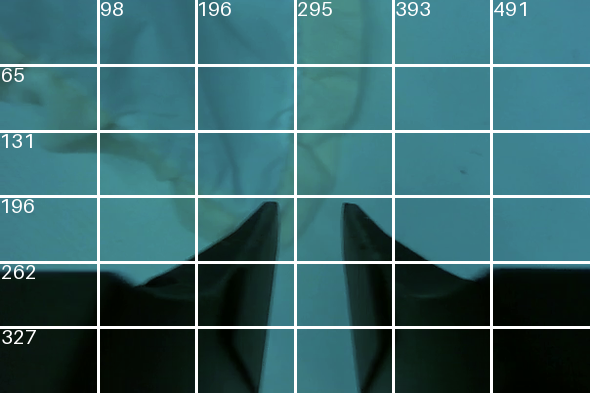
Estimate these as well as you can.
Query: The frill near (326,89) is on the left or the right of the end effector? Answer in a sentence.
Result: I'm going with right.
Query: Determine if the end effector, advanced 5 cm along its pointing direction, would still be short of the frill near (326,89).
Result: yes
